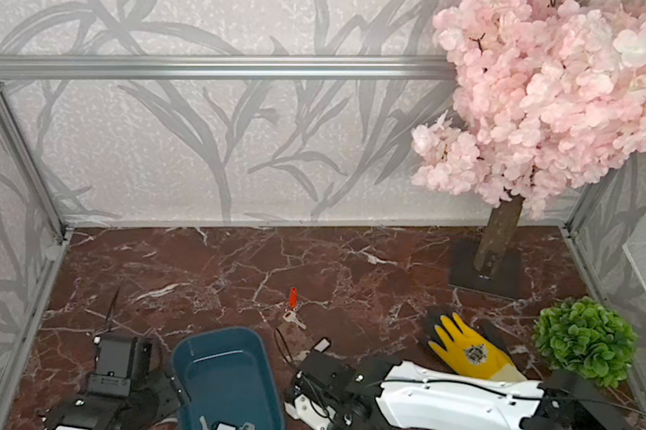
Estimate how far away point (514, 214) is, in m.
1.015
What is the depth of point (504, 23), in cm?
67.7
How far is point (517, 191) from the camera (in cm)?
91.6
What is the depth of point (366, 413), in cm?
64.2
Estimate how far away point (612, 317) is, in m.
0.904
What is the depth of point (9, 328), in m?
1.092
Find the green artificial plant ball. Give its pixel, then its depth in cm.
(587, 334), 87.7 cm
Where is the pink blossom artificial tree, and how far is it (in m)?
(563, 60), 0.629 m
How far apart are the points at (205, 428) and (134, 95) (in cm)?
62.3
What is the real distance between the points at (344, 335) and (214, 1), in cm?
63.1
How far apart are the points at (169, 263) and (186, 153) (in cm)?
23.6
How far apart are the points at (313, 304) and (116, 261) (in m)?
0.437
